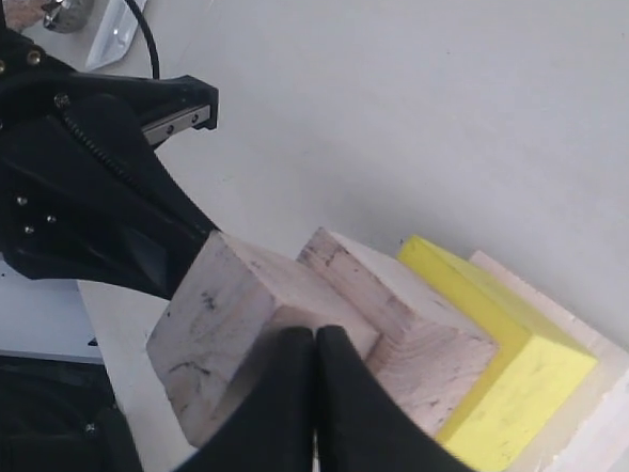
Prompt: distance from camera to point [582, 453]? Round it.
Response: 0.22 m.

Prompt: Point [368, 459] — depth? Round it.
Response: 0.07 m.

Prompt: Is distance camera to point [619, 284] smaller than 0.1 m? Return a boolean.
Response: False

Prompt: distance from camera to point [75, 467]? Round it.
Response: 0.50 m.

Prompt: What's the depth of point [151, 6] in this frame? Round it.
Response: 0.87 m.

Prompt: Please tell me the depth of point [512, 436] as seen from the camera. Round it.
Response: 0.20 m.

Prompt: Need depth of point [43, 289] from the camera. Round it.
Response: 1.27 m.

